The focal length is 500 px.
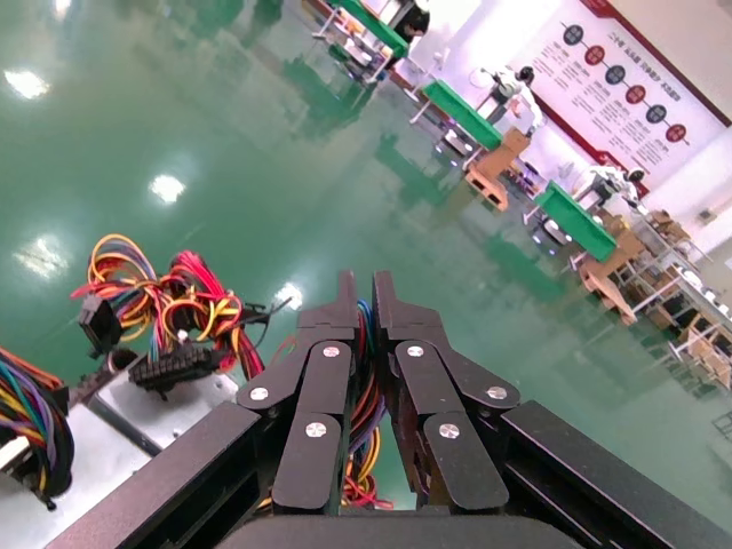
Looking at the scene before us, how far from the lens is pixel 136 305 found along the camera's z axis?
350 mm

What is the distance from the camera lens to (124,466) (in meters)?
0.265

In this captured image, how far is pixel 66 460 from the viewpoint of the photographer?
224 mm

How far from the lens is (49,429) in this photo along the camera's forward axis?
0.210 metres

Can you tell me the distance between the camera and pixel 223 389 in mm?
346

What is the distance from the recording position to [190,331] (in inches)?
13.40

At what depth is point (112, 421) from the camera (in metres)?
0.278

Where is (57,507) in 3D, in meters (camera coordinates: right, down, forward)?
(-0.149, 0.113, 0.229)

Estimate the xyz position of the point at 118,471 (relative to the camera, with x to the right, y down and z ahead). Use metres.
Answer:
(-0.135, 0.108, 0.261)

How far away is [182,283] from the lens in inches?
14.00

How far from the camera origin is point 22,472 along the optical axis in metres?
0.226

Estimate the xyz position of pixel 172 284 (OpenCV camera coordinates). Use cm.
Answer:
(-14.5, 0.7, 36.2)
